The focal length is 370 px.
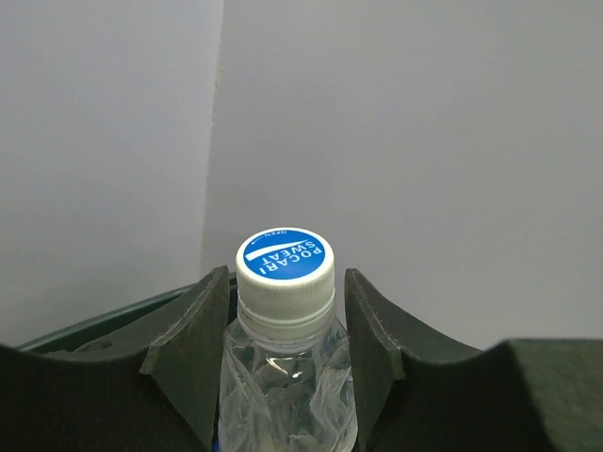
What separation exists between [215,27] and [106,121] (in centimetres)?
21.0

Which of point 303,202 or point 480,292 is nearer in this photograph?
point 480,292

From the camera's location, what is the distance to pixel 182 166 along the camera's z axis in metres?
0.539

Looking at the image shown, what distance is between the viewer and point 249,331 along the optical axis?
140mm

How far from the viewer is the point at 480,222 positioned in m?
0.460

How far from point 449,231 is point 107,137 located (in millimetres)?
428

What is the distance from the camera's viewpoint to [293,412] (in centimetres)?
14.5

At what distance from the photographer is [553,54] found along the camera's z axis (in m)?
0.375

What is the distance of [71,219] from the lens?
40.2cm

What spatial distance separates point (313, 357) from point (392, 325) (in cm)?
6.5

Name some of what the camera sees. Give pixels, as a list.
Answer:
- clear Pocari Sweat bottle (287, 390)

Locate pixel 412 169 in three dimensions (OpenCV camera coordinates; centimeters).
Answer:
(13.9, -7.8, 47.5)

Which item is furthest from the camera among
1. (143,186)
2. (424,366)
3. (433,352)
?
(143,186)

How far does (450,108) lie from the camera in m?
0.432

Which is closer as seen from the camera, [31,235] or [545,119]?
[31,235]

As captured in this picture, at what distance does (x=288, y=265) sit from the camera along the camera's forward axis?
5.21 inches

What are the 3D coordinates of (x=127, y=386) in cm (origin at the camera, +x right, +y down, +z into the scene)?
(-2.9, 2.5, 5.9)

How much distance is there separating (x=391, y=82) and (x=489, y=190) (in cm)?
17.7
